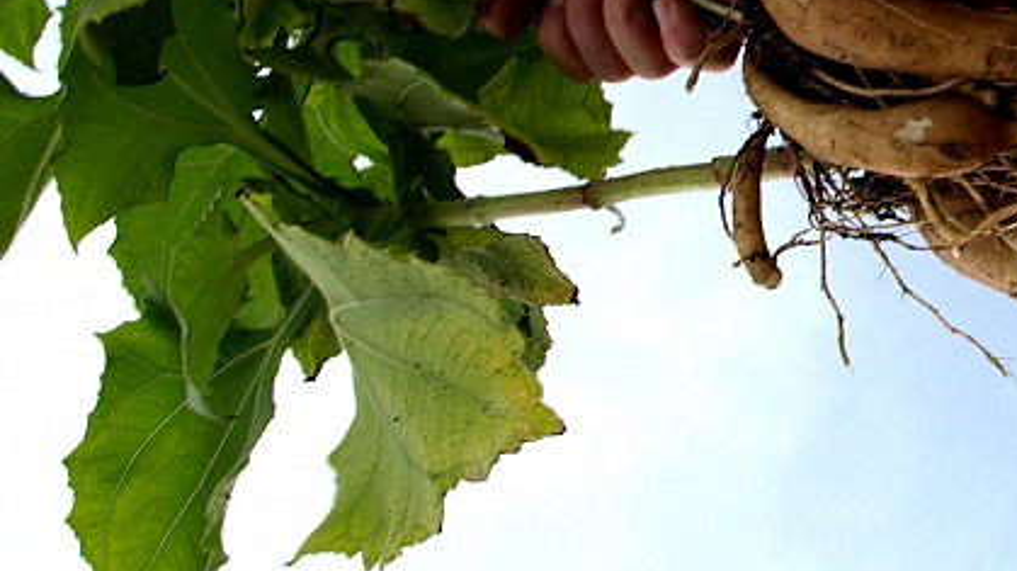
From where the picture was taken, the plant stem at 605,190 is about 94.1 centimeters away.
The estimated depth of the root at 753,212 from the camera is 91.3 centimeters.
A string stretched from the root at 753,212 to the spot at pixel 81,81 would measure 26.8 centimeters.
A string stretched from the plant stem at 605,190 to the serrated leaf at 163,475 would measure 22.2 centimeters.
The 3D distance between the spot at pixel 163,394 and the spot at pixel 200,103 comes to 15.2 centimeters.
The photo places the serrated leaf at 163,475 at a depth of 95.1 centimeters.
